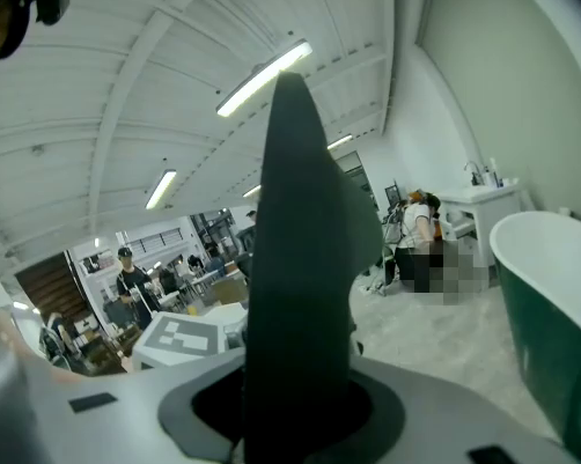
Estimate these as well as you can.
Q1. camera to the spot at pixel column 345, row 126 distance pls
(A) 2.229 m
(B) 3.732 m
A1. B

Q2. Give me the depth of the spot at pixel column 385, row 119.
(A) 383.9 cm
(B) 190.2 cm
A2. A

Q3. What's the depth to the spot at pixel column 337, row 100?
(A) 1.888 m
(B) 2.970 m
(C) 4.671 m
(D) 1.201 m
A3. B

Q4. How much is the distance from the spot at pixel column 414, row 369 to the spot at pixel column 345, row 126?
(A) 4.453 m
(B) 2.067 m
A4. A

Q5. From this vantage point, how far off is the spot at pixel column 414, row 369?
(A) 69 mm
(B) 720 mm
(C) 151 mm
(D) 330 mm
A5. B

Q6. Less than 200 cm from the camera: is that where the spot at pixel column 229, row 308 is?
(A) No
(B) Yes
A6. B

